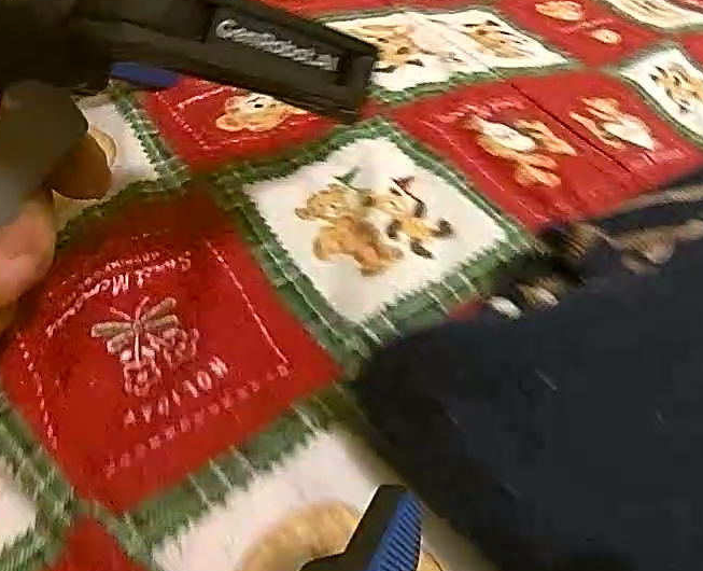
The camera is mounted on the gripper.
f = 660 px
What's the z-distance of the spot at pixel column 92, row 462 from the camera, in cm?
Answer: 15.7 centimetres.
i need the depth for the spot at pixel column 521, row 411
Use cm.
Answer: 15.4 centimetres.
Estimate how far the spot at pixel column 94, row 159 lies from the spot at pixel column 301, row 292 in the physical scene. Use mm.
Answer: 84 millimetres.
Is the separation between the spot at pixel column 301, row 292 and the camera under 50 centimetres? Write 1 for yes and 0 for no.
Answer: 1
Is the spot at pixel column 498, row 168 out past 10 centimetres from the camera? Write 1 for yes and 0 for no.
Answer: 1
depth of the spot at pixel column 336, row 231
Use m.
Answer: 0.225 metres.
